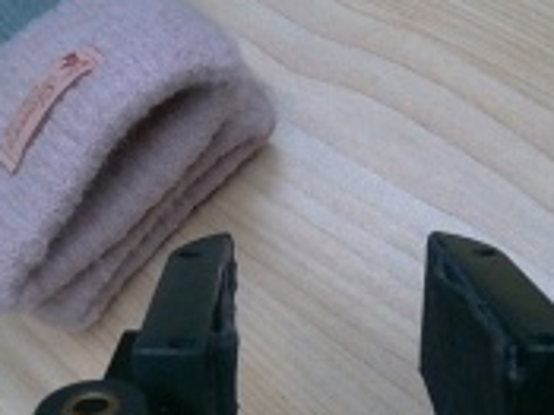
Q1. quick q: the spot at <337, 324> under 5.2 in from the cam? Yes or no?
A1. no

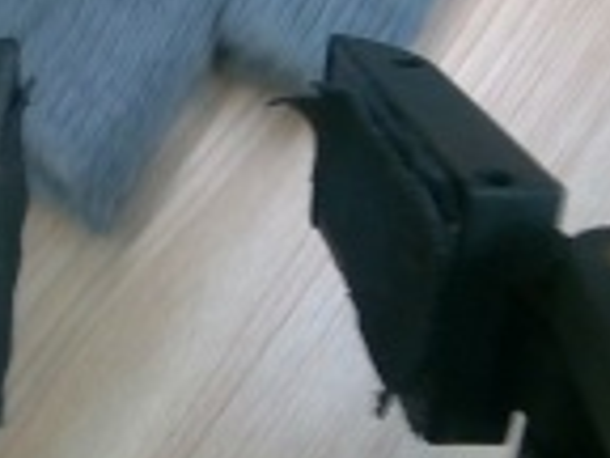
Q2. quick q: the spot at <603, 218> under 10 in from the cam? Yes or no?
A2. yes

